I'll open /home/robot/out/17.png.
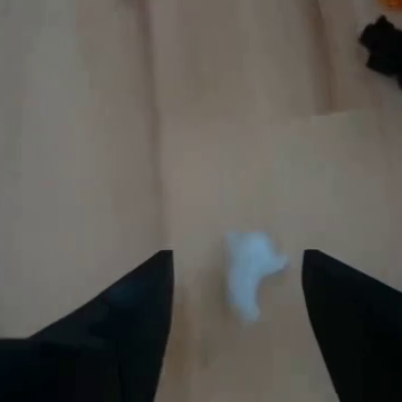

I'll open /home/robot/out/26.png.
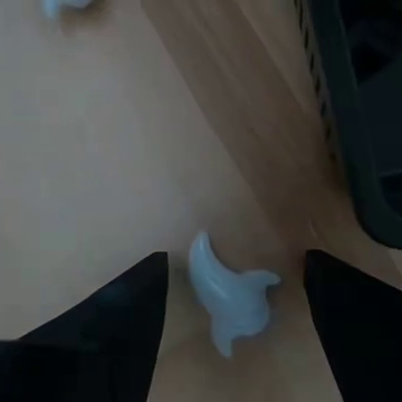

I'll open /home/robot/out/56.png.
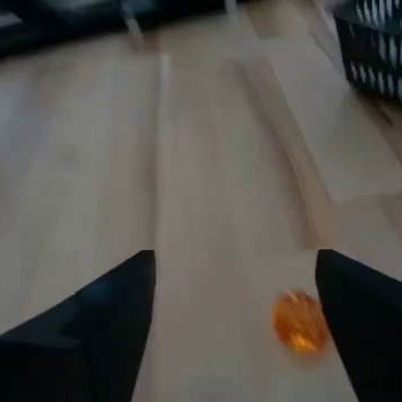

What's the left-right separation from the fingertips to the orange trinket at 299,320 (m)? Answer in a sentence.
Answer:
The sideways correction needed to align the end effector with the orange trinket at 299,320 is 0.029 metres to the right.
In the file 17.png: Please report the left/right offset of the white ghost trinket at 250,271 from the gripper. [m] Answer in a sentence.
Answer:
Relative to the jaws, the side-to-side position of the white ghost trinket at 250,271 is 0.008 metres to the right.
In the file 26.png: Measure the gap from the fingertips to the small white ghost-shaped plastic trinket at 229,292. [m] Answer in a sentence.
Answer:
The Euclidean distance from the gripper fingertips to the small white ghost-shaped plastic trinket at 229,292 is 0.009 metres.
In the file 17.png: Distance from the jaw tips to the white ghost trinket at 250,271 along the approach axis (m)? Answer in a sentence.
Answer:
Depth-wise, along the approach, the white ghost trinket at 250,271 lies in front of the fingers by 0.028 metres.
